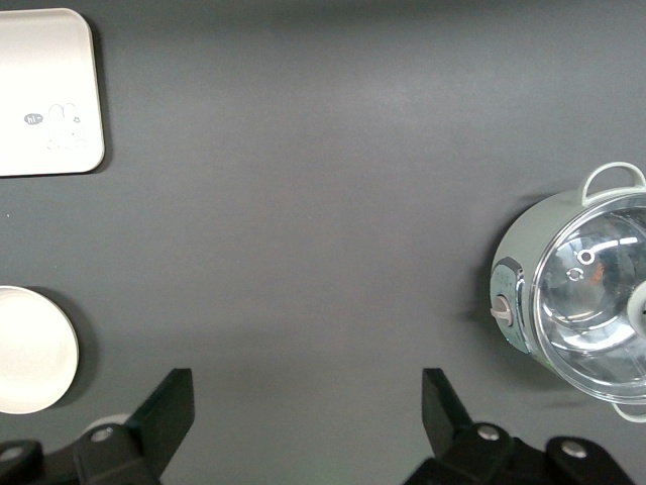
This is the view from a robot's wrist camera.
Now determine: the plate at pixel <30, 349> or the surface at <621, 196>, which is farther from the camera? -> plate at pixel <30, 349>
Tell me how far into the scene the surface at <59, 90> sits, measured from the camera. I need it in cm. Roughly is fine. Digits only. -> 56
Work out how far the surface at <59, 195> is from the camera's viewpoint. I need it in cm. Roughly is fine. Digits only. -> 58
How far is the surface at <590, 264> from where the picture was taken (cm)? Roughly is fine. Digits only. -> 42
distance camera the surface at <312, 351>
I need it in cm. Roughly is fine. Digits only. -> 60
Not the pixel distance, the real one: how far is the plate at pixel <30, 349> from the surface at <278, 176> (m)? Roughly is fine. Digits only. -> 0.47
